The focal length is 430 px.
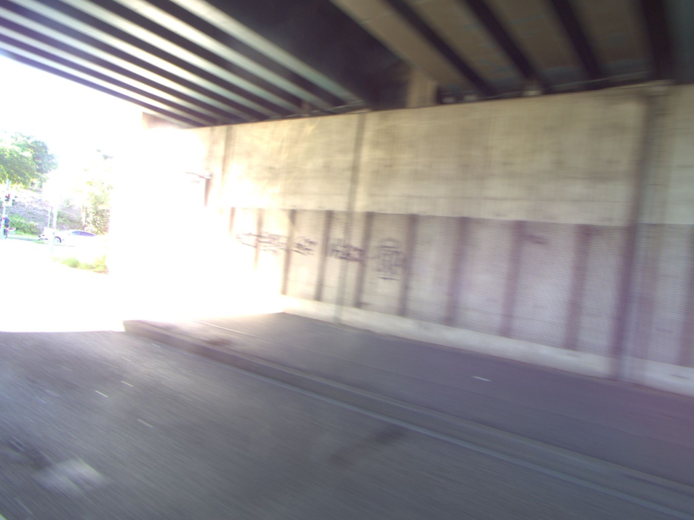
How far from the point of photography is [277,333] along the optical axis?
774 centimetres

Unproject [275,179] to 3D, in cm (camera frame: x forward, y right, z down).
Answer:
(1083, -178, -193)

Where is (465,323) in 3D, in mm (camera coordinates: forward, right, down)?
(7881, 2209, 1138)

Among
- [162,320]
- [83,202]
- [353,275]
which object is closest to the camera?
[162,320]

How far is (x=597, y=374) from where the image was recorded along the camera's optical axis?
661 centimetres

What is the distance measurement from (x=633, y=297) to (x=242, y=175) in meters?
9.18

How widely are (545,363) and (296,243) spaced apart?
5.92 meters

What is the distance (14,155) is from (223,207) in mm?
56395

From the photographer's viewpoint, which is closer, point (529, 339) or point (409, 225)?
point (529, 339)

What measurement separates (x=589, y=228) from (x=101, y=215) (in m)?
59.9

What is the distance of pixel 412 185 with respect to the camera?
28.6ft

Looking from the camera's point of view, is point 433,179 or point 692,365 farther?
point 433,179

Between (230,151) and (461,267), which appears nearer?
(461,267)

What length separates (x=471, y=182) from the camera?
8.02 m

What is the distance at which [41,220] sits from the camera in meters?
53.8

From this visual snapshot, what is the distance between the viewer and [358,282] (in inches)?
365

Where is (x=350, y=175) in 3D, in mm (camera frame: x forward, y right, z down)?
(9557, 74, -1798)

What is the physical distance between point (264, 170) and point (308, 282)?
3.10 metres

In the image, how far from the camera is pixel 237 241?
11.5 meters

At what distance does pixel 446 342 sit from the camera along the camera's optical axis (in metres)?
8.04

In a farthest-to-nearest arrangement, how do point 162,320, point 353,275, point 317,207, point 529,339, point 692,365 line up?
point 317,207 > point 353,275 > point 162,320 > point 529,339 > point 692,365

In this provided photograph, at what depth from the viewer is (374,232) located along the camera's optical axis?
9.10m

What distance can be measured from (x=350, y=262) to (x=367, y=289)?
746mm
